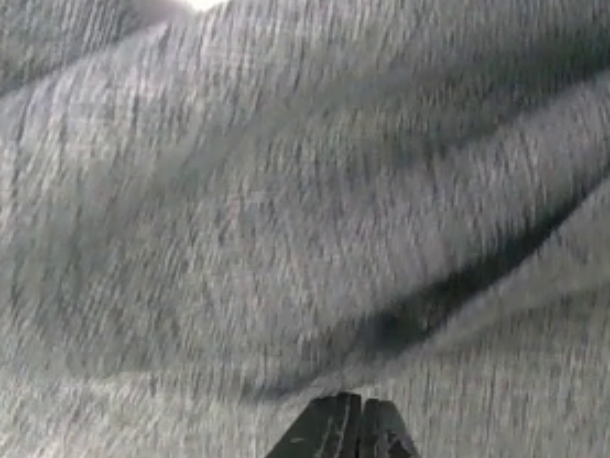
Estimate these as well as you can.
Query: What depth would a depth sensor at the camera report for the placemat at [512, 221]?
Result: 12.7 centimetres
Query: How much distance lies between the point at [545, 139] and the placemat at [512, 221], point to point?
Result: 1.3 centimetres
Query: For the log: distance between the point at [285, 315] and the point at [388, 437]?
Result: 2.5 centimetres
